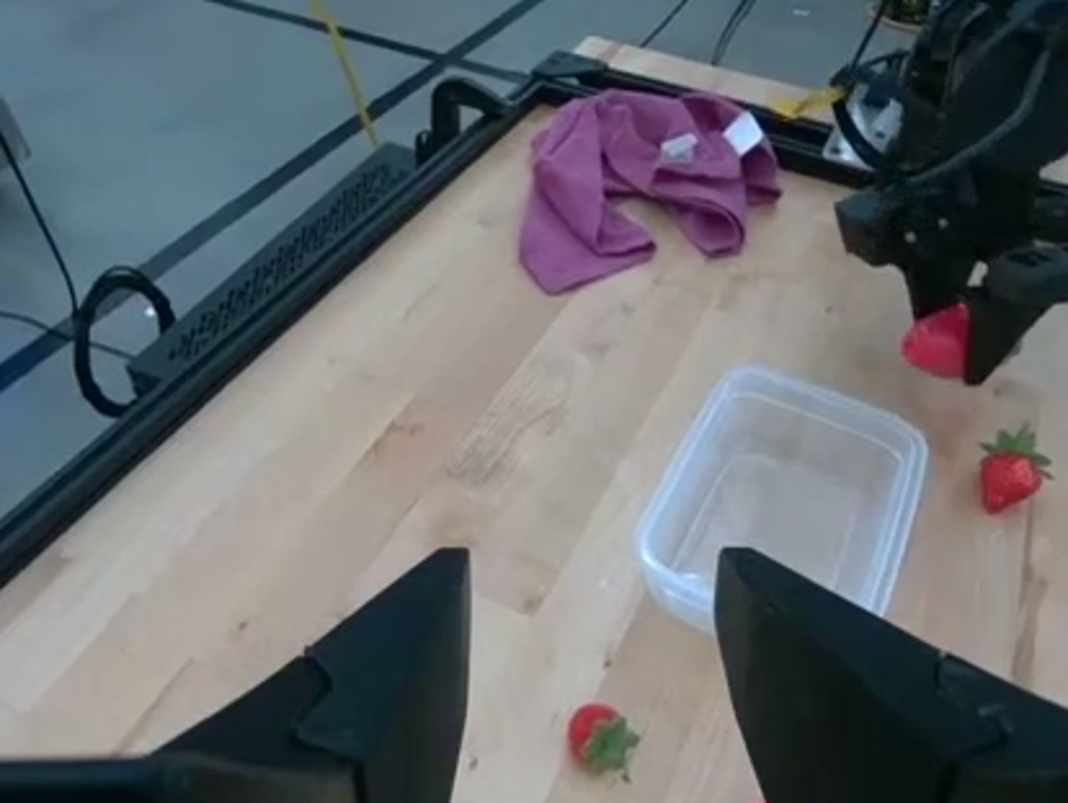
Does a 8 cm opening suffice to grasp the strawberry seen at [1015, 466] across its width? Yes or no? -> Yes
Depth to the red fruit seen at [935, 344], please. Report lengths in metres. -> 0.525 m
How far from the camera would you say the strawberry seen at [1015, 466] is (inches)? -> 19.1 in
